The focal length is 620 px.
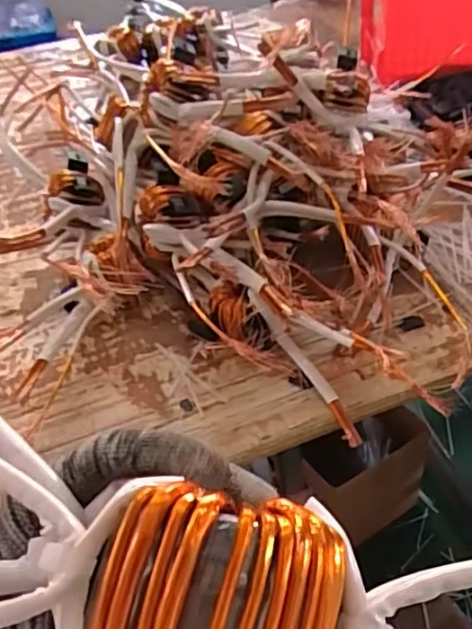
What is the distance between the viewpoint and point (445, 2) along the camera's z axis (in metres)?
1.12

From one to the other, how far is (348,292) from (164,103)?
1.064ft

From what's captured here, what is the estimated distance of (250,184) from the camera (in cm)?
79.3

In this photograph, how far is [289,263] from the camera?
70.5 centimetres

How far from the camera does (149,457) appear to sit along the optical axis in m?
0.20

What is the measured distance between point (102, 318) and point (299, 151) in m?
0.32

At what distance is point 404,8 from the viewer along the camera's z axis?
3.833ft

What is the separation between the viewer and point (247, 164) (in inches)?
31.39

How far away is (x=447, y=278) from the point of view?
0.80 metres

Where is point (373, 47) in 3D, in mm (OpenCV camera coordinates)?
(281, -502, 1271)

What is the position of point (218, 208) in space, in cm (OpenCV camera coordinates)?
(-1.3, -11.9, 79.4)

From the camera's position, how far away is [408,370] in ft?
2.23

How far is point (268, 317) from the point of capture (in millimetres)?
710

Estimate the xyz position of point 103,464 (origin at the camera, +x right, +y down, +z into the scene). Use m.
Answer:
(-0.041, 0.051, 0.206)
